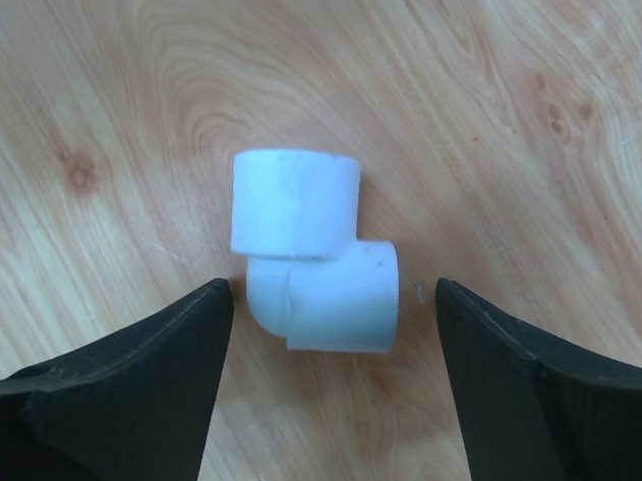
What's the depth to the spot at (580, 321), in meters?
0.149 meters
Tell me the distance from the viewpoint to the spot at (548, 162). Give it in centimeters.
14.8 centimeters
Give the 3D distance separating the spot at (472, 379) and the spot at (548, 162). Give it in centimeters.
8.2 centimeters
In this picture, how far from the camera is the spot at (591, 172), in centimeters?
14.7 centimeters
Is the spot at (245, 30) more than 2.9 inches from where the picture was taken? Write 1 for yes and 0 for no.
1
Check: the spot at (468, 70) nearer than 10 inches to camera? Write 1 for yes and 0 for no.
1
